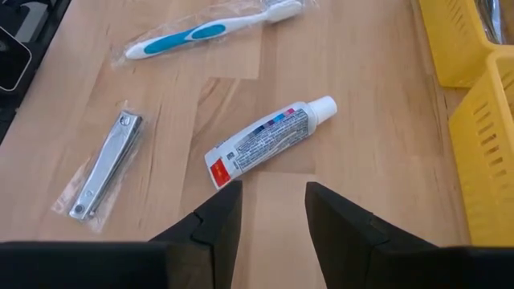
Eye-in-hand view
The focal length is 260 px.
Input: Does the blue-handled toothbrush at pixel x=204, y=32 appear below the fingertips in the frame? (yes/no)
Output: No
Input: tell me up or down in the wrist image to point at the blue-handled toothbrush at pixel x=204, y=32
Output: up
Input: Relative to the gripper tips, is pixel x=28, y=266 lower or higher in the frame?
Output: Lower
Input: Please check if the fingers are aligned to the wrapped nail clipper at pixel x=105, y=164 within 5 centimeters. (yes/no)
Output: No
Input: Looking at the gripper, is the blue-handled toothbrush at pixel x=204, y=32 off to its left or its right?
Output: left
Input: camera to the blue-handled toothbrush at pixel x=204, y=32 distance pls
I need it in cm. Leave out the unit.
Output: 22.7
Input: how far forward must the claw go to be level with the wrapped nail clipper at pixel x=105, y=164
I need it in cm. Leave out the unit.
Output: 6.9
